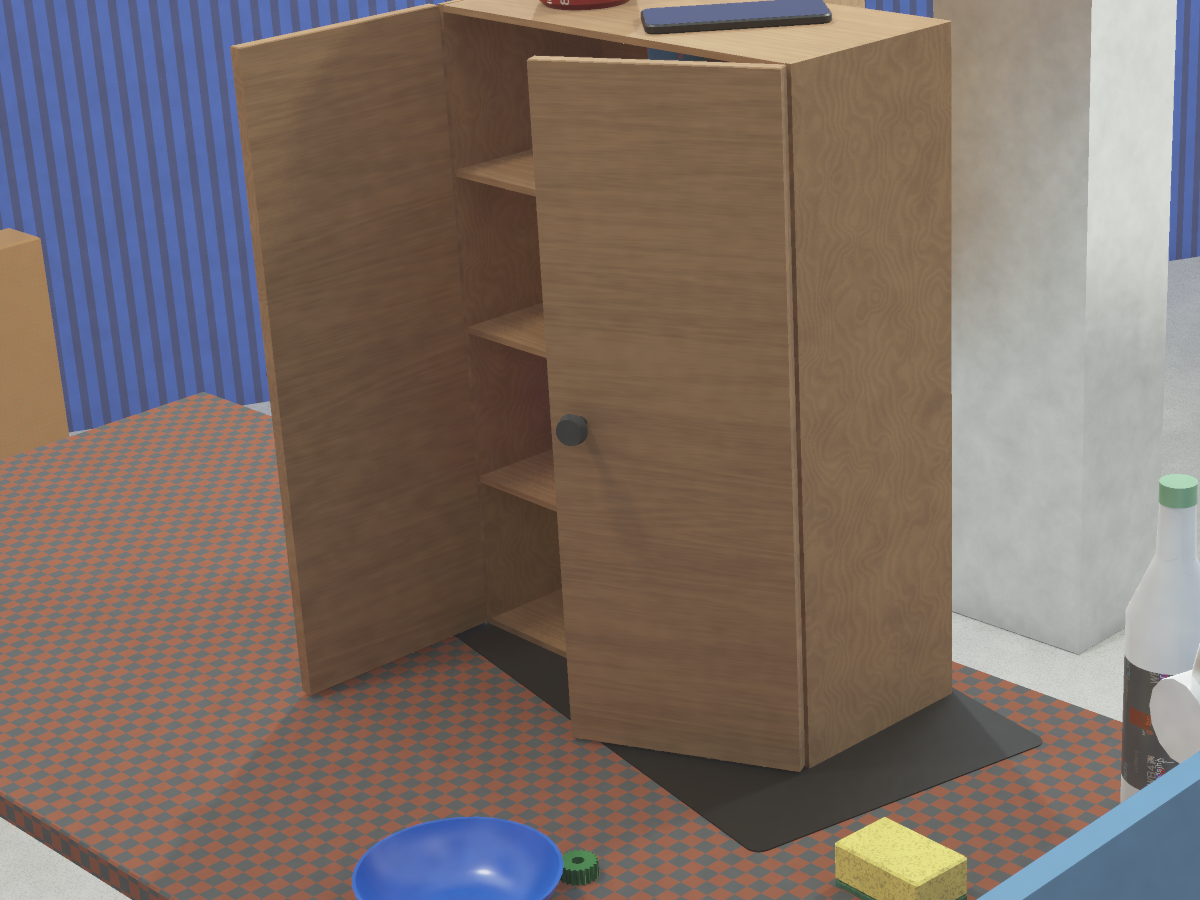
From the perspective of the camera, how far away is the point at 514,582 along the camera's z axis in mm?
2411

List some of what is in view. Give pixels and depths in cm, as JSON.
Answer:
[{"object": "phone", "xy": [734, 16], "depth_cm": 201.3}, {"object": "gear", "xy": [579, 868], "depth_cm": 193.8}]

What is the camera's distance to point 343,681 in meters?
2.296

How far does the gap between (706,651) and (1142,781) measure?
384 millimetres

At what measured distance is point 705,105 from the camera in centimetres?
189.3

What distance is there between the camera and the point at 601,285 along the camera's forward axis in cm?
198.8

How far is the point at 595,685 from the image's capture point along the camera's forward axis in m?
2.136

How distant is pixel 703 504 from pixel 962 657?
2210 mm

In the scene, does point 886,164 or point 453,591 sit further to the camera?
point 453,591

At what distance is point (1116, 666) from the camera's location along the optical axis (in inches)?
160.70

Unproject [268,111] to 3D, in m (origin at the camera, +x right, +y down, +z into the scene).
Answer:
(-0.289, -0.295, 2.081)

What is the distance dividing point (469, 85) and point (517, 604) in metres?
0.536

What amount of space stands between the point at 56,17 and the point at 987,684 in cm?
346.7

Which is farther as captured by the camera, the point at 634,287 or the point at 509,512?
the point at 509,512

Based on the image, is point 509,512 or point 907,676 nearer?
point 907,676

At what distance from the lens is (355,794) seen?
2.099 metres

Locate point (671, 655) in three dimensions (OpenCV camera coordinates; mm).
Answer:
(63, 180, 2093)

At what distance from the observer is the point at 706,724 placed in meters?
2.104
